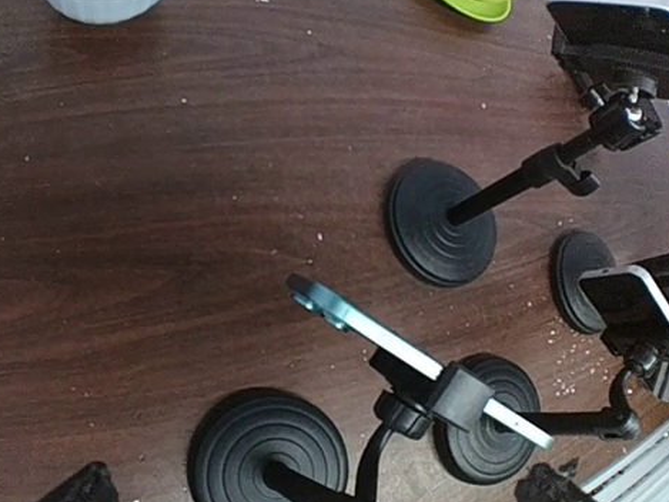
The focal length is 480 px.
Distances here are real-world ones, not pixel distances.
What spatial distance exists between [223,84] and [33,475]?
32.5cm

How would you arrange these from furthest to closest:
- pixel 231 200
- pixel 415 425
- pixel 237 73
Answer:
pixel 237 73, pixel 231 200, pixel 415 425

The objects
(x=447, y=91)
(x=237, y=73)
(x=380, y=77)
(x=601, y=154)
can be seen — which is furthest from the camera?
(x=601, y=154)

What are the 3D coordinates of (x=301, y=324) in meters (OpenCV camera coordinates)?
(-0.024, 0.053, 0.345)

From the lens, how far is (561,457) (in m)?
0.41

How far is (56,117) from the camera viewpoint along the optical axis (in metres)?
0.31

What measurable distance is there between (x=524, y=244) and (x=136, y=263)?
13.95 inches

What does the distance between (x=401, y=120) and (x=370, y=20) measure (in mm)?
119

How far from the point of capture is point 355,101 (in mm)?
415

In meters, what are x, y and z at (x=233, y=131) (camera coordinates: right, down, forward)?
(-0.079, -0.093, 0.362)

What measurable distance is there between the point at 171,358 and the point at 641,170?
25.60 inches

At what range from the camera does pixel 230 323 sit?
32.4 cm

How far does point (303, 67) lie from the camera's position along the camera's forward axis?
1.324 feet

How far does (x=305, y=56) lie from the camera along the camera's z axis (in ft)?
1.34

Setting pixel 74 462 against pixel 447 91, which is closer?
pixel 74 462

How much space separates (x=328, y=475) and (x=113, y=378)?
16.0cm

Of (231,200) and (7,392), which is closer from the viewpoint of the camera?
(7,392)

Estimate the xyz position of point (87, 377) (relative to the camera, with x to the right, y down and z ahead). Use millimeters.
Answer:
(-160, 83, 277)

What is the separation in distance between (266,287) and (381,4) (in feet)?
1.08

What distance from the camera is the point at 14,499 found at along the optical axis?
0.772 feet

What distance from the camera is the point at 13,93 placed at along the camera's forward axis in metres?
0.30

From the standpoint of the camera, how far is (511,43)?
0.54 metres

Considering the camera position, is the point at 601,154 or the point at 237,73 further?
the point at 601,154
